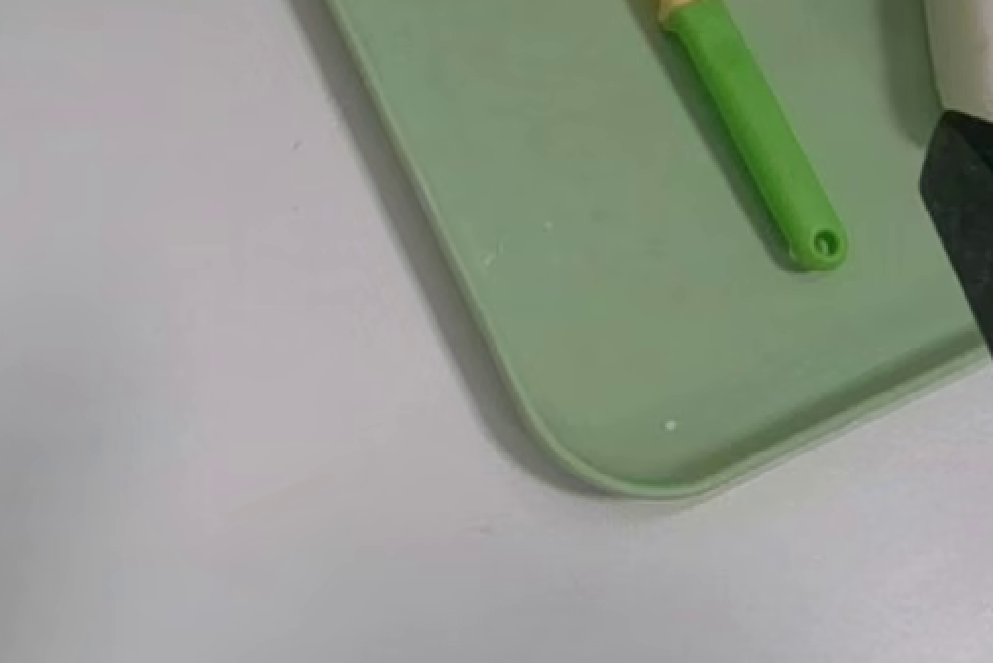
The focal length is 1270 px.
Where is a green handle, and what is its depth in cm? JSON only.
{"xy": [708, 34], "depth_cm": 32.4}
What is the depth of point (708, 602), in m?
0.29
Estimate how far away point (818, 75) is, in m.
0.34
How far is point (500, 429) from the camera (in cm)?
30.5
